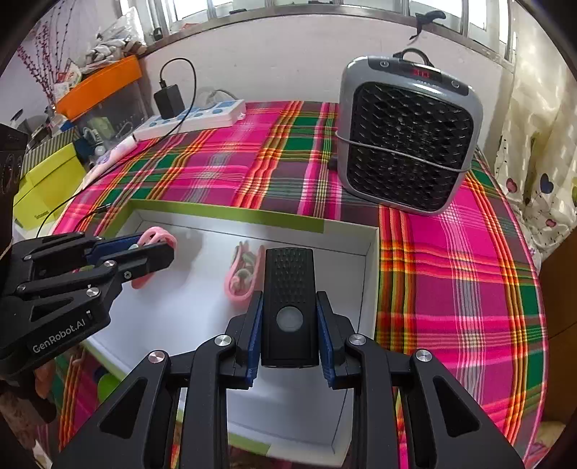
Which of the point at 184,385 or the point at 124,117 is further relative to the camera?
the point at 124,117

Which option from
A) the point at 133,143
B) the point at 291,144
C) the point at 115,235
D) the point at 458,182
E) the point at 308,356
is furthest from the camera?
the point at 133,143

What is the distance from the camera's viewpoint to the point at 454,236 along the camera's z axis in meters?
0.171

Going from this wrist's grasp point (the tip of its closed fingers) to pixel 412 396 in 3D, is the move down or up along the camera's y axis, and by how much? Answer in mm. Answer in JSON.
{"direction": "down", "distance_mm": 17}

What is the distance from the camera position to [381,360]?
6.5 cm

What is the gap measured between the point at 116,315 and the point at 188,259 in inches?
3.64

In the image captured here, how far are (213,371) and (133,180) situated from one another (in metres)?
0.334

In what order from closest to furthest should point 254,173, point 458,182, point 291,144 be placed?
1. point 458,182
2. point 254,173
3. point 291,144

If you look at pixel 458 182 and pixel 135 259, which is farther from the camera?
pixel 458 182

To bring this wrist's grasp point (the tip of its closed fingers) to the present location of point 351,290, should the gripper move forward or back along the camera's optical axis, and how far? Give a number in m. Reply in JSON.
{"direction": "forward", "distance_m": 0.023}

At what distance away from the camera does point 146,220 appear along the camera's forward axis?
0.213 meters

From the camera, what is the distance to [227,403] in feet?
0.371

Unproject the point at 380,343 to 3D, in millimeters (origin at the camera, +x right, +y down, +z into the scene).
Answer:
(62, 67, 128)

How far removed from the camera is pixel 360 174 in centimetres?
17.3

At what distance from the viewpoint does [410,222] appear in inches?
7.14

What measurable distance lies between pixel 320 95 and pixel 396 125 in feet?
1.214

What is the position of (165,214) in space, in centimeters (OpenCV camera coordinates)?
(-11.9, -2.7, 19.4)

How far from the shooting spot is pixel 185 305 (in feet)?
0.513

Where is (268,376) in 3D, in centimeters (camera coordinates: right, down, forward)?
(-1.2, 8.6, 12.4)

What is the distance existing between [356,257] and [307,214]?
6.1cm

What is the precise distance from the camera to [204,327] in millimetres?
145

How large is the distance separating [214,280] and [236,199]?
89 mm

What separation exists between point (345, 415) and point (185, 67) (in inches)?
26.64

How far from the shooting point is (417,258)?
161 mm

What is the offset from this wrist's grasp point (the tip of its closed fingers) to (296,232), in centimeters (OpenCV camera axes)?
(0.6, -4.4, 3.5)

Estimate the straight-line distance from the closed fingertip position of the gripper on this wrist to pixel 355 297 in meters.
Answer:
0.051

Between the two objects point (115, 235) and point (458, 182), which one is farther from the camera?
point (115, 235)
